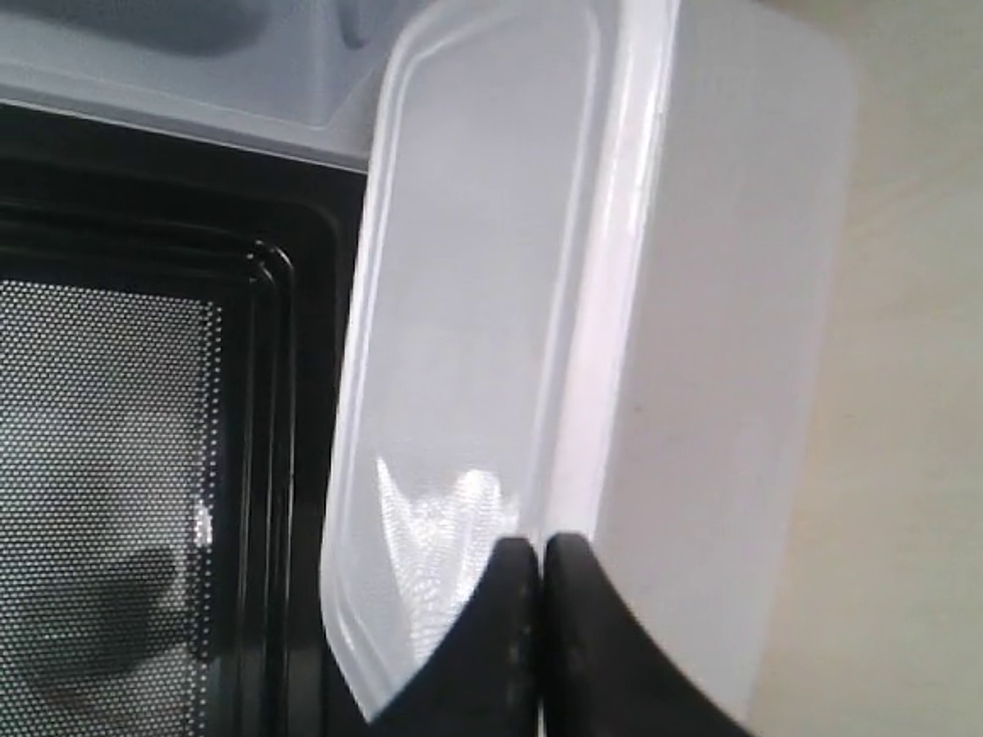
> Can you tell me the distance from the gripper's fingers to the container at pixel (578, 325)? Give it in inches. Format: JSON
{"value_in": 1.9}
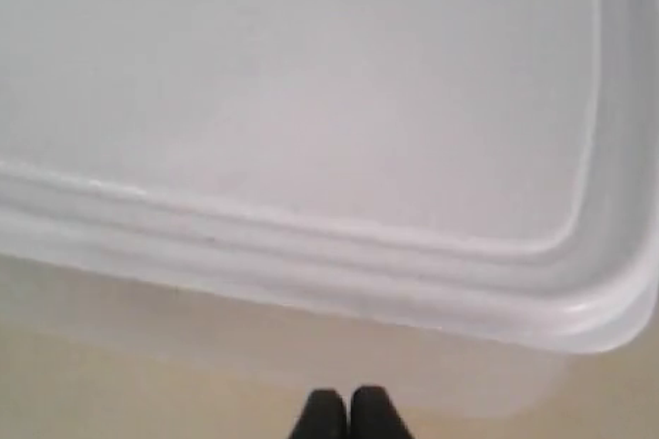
> Can you tell me the distance from the gripper's fingers to the container at pixel (279, 110)? Give it in inches. Format: JSON
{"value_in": 2.7}
